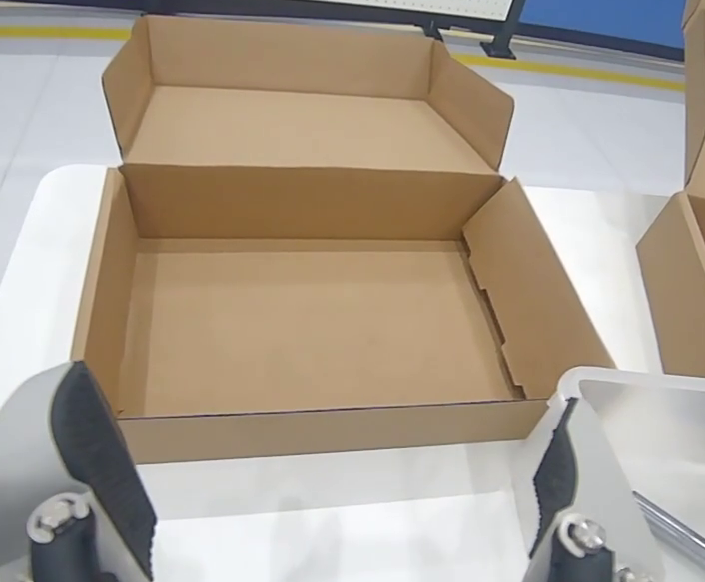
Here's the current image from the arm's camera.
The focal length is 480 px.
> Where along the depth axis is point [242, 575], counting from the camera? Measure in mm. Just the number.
244
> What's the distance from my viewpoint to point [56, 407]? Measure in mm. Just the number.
83
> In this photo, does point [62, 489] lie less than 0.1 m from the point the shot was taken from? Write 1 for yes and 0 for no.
1
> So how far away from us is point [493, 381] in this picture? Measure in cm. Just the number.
37.3
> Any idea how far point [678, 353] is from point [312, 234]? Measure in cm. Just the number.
31.9
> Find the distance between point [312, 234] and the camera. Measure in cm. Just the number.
43.8
